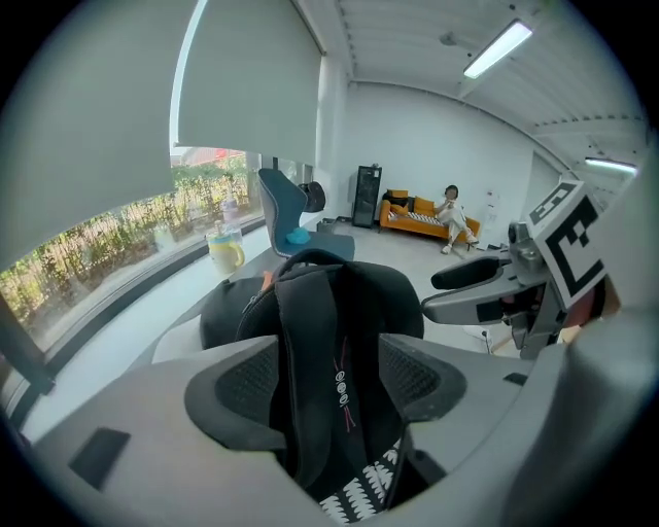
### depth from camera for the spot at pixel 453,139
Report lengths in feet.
7.2

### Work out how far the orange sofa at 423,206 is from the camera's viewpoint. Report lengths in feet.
9.3

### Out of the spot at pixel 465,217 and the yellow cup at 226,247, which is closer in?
yellow cup at 226,247

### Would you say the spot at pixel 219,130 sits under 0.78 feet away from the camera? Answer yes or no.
no

